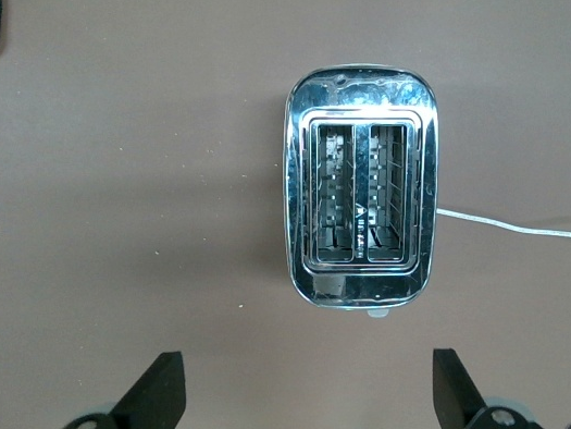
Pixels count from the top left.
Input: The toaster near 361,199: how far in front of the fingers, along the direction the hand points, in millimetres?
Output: 267
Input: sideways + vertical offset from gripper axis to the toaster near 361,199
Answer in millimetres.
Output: 39 to the right, 34 up
